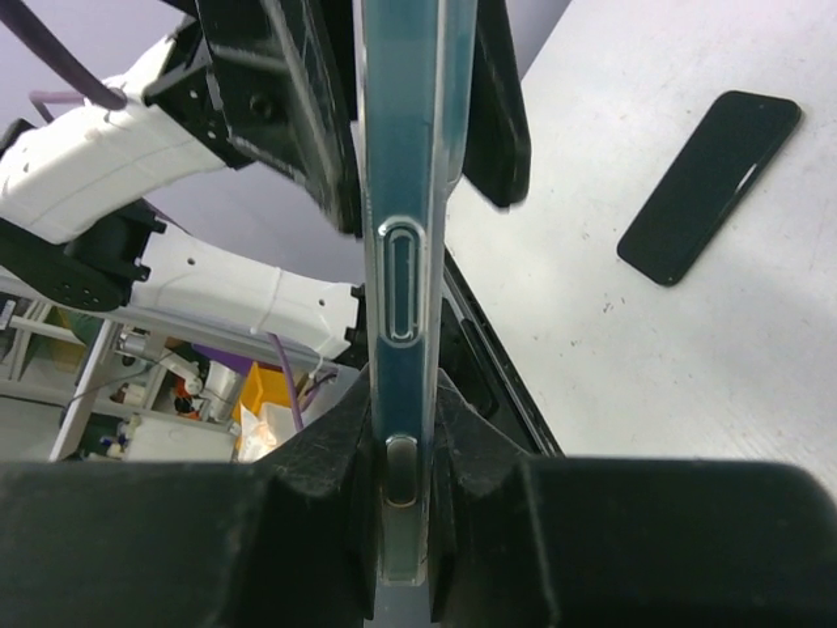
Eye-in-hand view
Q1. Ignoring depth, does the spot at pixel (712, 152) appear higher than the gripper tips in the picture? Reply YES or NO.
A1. YES.

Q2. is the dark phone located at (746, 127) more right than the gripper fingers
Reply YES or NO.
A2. YES.

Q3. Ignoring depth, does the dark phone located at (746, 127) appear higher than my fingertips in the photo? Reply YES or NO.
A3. YES.

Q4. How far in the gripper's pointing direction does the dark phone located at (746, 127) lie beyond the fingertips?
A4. Roughly 25.3cm.

